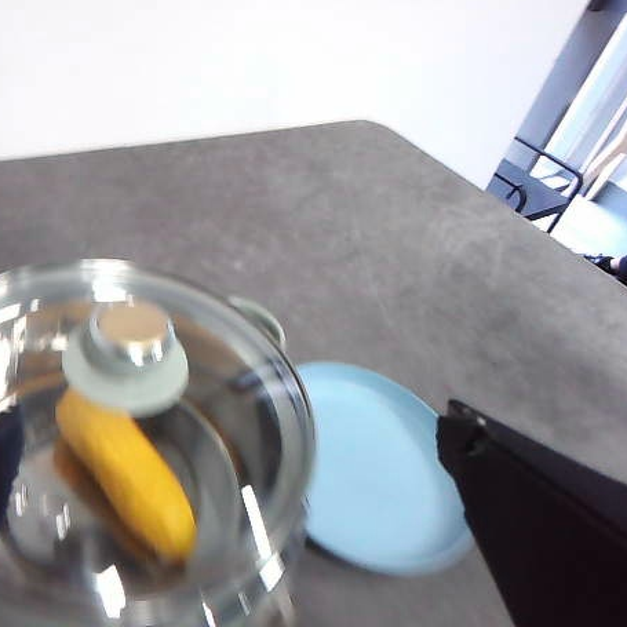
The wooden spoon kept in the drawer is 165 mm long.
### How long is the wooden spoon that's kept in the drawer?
The wooden spoon is 165 mm long.

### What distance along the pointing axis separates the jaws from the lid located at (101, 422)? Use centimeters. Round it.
24 cm more.

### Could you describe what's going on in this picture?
A pot with a clear glass lid stands on a grey tabletop, and a yellow, elongated item is visible through the glass. Beside it is an empty blue plate, with a dark gripper part reaching in from the right. Behind the table are a pale wall and, at the upper right, part of a room with dark metal framing.

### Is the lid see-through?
Yes, it is made of clear glass.

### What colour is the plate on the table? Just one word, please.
Blue

